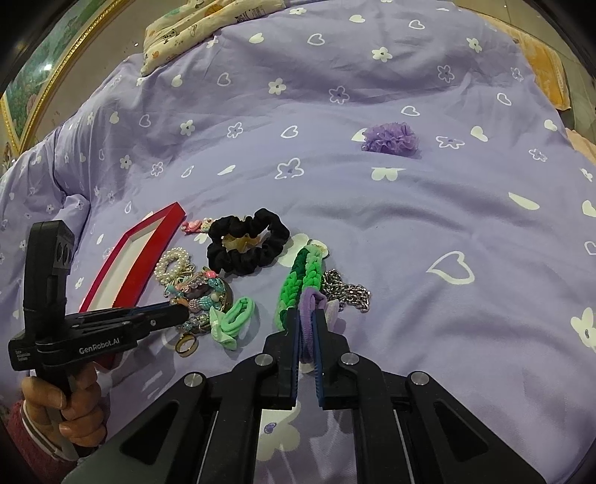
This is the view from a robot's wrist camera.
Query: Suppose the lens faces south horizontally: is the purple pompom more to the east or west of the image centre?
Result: West
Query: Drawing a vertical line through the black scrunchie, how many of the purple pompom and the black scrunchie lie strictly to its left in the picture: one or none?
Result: None
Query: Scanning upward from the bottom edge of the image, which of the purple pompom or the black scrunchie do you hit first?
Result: The black scrunchie
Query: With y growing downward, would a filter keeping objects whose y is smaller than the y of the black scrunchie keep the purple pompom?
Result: Yes
